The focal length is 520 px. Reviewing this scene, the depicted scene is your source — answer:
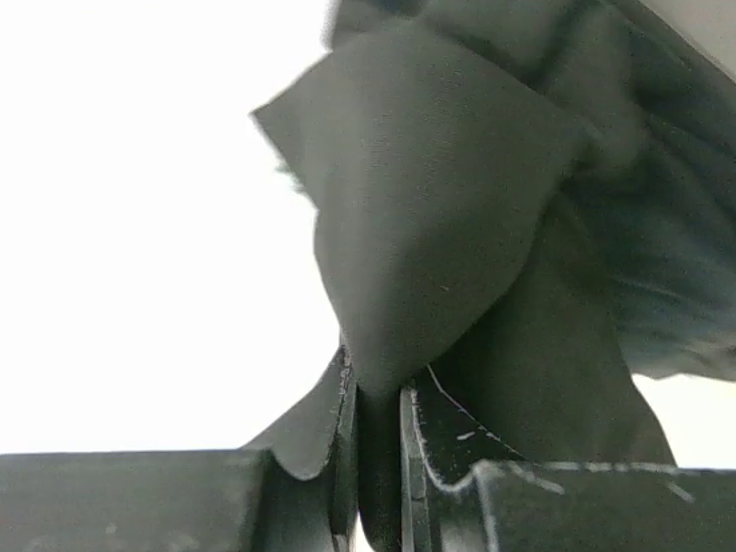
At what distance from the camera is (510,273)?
0.13 m

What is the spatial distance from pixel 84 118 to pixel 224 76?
3.26 inches

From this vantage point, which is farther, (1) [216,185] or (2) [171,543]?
(1) [216,185]

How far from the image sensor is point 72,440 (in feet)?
1.21

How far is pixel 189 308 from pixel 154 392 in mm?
68

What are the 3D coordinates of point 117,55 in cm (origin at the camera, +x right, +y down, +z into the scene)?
(-12.9, -11.3, 27.2)

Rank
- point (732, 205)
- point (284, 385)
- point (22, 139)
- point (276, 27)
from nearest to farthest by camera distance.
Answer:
1. point (732, 205)
2. point (22, 139)
3. point (276, 27)
4. point (284, 385)

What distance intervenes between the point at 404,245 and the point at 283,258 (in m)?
0.32

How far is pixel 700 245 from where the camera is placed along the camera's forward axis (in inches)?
6.80

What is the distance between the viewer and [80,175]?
31.3cm

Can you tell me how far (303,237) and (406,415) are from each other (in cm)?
33.9

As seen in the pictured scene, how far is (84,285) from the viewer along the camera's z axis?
0.38 metres

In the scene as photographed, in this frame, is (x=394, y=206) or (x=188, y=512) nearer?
(x=188, y=512)

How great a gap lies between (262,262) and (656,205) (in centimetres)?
30.9

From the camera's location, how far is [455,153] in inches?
5.12

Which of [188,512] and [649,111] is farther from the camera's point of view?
[649,111]

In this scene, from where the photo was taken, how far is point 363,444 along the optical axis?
0.371 ft

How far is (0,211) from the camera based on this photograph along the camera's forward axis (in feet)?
0.98

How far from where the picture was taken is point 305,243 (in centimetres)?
42.9

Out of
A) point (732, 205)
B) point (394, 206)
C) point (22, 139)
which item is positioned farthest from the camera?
point (22, 139)

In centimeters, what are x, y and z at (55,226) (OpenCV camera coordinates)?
(-19.5, -3.1, 32.9)

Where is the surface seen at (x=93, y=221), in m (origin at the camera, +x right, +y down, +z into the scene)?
(-0.180, -0.036, 0.345)

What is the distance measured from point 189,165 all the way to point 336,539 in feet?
1.07
